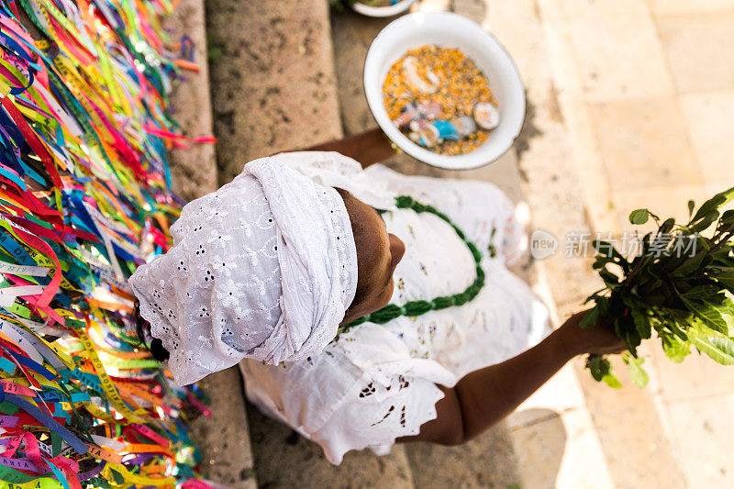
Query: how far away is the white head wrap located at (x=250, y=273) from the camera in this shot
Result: Approx. 82.3 cm.
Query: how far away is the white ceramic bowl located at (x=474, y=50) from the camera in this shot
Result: Approx. 139.1 cm.
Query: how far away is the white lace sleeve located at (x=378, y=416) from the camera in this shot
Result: Approx. 102.2 cm.
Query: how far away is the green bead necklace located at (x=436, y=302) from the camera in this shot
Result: Approx. 117.6 cm.
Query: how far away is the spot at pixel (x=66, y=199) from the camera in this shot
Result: Approx. 101.7 cm.
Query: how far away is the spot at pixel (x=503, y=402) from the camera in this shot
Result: Approx. 114.3 cm.
